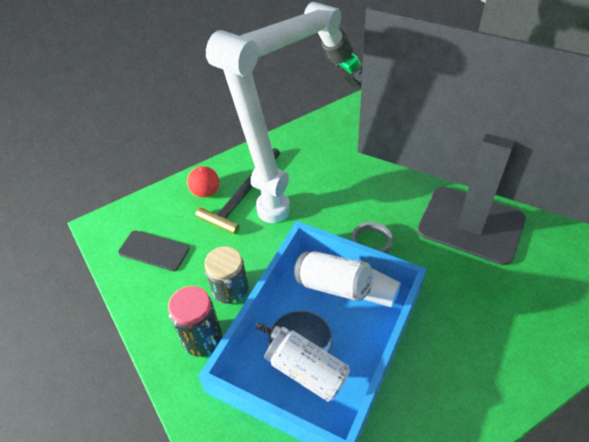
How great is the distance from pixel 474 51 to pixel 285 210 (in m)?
0.548

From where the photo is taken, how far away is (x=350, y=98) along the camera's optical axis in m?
1.591

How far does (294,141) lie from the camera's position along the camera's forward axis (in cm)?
148.7

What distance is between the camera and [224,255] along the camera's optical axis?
3.685 feet

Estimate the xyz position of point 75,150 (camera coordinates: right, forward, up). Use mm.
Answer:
(-1039, 2587, 333)

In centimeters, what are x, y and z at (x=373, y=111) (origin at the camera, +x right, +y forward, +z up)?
(16.8, 116.4, 23.2)

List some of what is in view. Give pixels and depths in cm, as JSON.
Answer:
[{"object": "monitor", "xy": [477, 126], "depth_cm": 106.9}]

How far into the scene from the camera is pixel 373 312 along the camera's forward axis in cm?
114.4

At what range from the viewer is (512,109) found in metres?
1.005

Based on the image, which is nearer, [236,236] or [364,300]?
[364,300]

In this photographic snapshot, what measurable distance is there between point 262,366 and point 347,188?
1.672ft

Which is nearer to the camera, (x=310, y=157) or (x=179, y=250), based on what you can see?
(x=179, y=250)

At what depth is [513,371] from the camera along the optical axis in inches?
41.49

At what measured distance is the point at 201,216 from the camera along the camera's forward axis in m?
1.309

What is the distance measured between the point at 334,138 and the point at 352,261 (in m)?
0.526

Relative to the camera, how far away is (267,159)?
1.150 meters

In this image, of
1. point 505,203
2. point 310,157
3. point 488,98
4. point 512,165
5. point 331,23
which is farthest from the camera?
point 310,157

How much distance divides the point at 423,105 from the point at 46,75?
253.5cm
